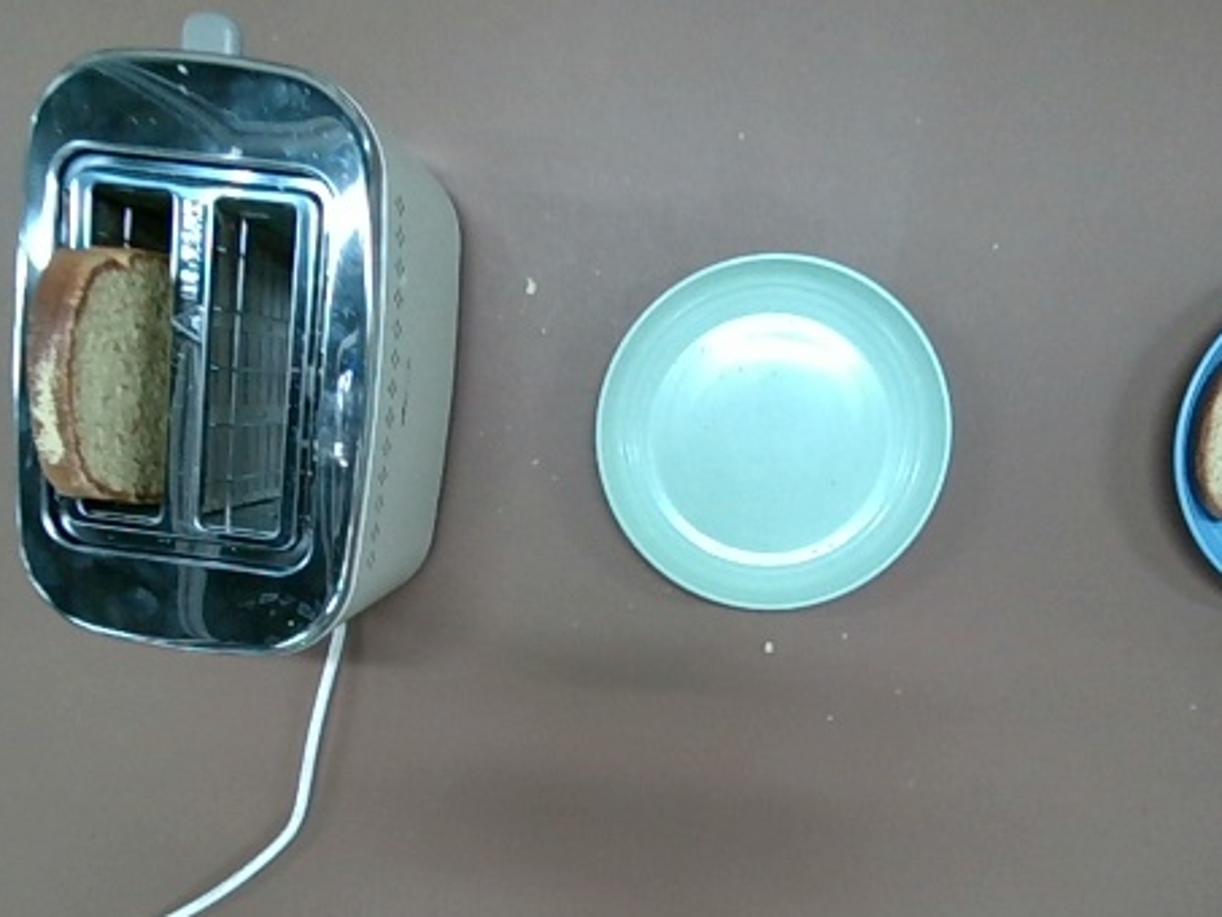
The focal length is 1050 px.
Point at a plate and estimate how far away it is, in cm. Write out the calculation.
Pixel: (775, 405)
Endpoints: (774, 254), (774, 608)
Size in pixels = 608 - 254 = 354 px
Real size ≈ 19.8 cm
Depth = focal length * real size / size in pixels = 1050 * 19.8 / 354 = 58.7 cm
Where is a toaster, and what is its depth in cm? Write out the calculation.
Pixel: (306, 235)
Endpoints: (217, 647), (249, 60)
Size in pixels = sqrt((249 - 217)^2 + (647 - 60)^2) = 588 px
Real size ≈ 24.2 cm
Depth = focal length * real size / size in pixels = 1050 * 24.2 / 588 = 43.2 cm
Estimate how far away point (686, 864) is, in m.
0.661
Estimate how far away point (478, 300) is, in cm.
60.3
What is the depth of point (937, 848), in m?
0.651
